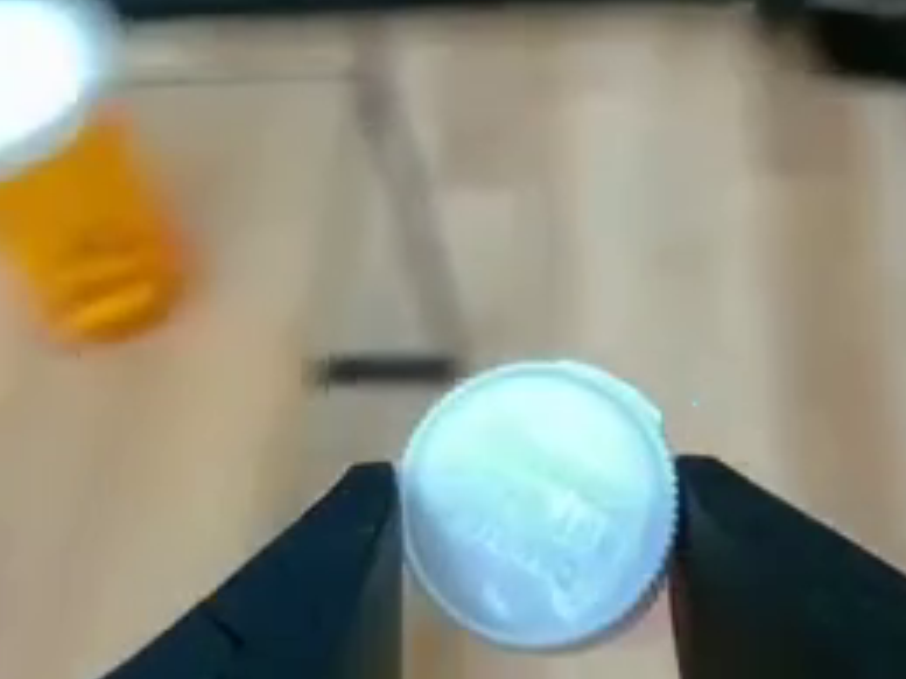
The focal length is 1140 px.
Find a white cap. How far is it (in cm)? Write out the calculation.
Position in the image: (540, 467)
Endpoints: (527, 364), (550, 646)
Size in pixels = sqrt((550 - 527)**2 + (646 - 364)**2) = 283 px
Real size ~ 2.4 cm
Distance = focal length * real size / size in pixels = 1140 * 2.4 / 283 = 9.7 cm
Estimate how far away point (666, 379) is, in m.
0.394
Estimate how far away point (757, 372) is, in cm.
38.9
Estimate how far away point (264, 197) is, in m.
0.272
